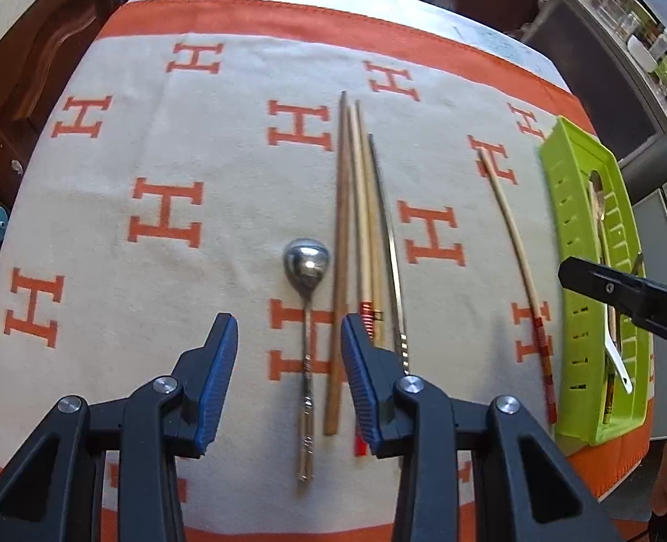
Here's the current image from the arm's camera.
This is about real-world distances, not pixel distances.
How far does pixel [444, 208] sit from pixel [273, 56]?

18.6 cm

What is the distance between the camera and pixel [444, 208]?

22.9 cm

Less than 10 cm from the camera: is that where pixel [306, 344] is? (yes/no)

No

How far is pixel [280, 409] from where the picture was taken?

16.5 cm

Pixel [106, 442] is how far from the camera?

6.2 cm

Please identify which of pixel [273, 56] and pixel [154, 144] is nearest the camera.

Pixel [154, 144]

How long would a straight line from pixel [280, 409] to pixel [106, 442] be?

11.0 cm

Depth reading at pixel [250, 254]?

18.4 cm

